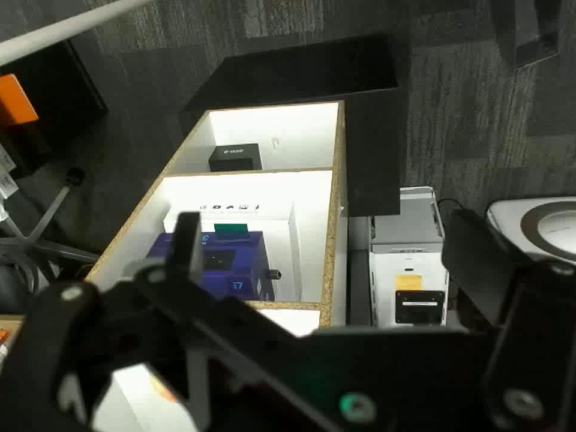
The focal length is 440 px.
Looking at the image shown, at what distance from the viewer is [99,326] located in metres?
0.10

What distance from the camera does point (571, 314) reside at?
0.309 ft

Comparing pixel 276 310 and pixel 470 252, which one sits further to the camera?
pixel 276 310

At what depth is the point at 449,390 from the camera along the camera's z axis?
8.2 centimetres

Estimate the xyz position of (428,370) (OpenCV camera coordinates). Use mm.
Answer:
(27, 30, 87)

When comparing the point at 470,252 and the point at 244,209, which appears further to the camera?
the point at 244,209

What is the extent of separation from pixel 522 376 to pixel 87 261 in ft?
5.88

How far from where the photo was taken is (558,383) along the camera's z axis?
0.248ft

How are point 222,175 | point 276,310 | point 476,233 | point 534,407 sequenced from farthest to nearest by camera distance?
point 222,175 > point 276,310 > point 476,233 > point 534,407

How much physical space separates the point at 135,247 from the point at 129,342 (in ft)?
1.62

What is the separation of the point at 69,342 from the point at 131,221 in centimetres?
51.2

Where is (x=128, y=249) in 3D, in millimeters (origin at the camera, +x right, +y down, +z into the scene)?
(-207, 43, 556)

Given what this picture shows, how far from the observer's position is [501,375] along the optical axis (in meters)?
0.08

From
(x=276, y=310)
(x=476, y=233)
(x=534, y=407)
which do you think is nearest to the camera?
(x=534, y=407)

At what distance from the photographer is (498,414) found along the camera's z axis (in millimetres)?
70

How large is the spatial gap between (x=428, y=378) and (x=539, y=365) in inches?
0.73

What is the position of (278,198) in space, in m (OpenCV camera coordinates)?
(-0.015, -0.026, 0.661)

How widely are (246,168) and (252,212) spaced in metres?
0.28

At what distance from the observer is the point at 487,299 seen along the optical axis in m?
0.13

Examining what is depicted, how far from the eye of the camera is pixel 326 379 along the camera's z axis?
75 millimetres

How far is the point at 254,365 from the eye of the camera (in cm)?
7.9

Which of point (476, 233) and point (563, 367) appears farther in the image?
point (476, 233)
